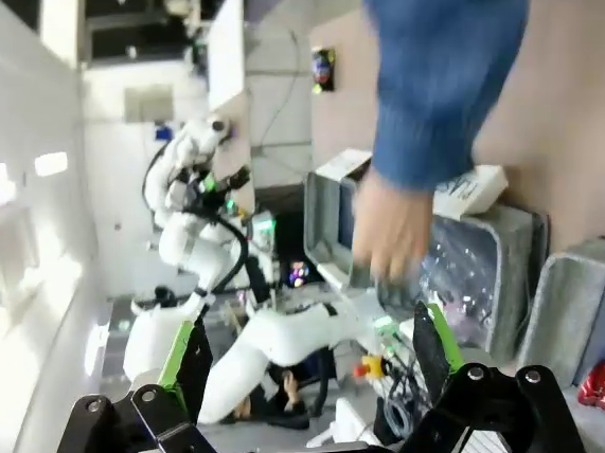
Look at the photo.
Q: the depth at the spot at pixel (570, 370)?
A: about 37.0 centimetres
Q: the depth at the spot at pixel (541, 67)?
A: about 38.6 centimetres
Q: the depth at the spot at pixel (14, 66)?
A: about 268.8 centimetres
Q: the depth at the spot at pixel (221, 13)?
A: about 210.0 centimetres
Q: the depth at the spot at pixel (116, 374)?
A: about 391.9 centimetres
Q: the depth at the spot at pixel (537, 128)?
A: about 41.5 centimetres
